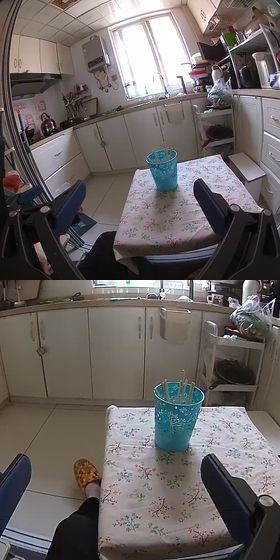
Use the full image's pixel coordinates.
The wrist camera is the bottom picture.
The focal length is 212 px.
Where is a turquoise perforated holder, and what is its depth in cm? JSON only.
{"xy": [177, 419], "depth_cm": 48.6}
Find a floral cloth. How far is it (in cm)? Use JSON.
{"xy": [184, 492], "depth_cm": 41.9}
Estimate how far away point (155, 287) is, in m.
1.608
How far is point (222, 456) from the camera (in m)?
0.511
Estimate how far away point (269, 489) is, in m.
0.374
